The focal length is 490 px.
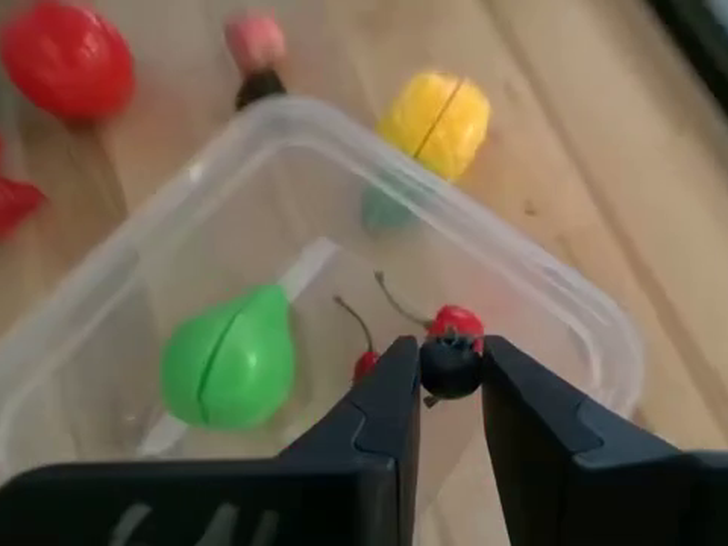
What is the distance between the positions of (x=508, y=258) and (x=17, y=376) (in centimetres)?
23.6

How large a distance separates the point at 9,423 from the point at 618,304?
0.935ft

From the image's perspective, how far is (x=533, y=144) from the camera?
10.49 inches

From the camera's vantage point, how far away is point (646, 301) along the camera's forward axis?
0.769 feet

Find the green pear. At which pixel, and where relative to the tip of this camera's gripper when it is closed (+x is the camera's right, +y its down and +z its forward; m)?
[229, 361], offset (-0.069, 0.014, 0.081)

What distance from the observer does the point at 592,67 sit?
0.930ft

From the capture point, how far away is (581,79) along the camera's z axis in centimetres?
28.1

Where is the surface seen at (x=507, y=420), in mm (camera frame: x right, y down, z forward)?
(24, 25, 80)

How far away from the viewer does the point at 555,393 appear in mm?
75

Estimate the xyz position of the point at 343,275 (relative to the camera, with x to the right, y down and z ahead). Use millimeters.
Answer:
(-10, 1, 244)

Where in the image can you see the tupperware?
[580, 328]

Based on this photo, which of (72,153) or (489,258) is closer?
(489,258)

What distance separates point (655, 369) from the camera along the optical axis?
22.3cm

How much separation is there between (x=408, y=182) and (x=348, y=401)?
19.9 centimetres

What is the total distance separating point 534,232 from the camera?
0.816 ft

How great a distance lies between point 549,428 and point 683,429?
199 millimetres

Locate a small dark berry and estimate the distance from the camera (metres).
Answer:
(448, 366), 0.096 metres

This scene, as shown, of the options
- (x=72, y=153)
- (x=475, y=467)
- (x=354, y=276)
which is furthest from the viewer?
(x=72, y=153)

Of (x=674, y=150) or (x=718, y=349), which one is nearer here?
(x=718, y=349)

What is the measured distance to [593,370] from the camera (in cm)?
22.4
